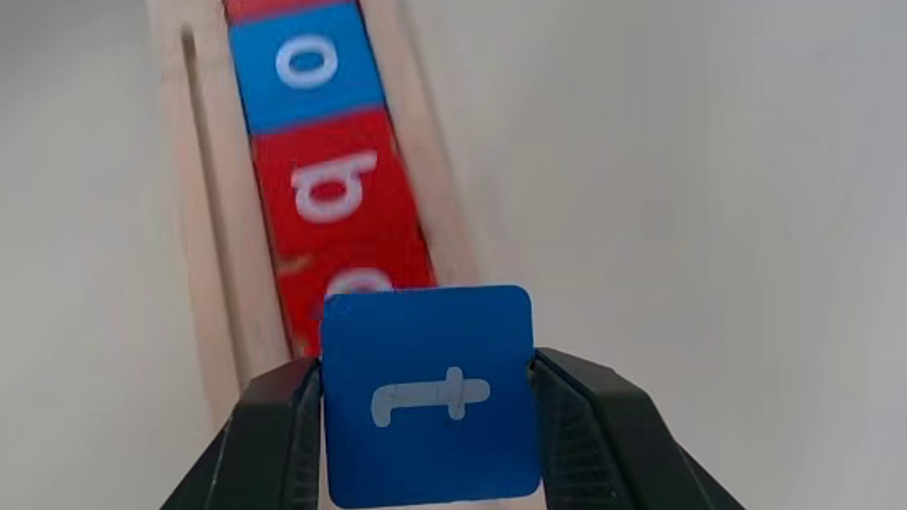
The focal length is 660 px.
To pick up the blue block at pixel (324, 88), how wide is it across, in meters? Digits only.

0.032

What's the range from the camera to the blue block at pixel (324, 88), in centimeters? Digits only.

15.5

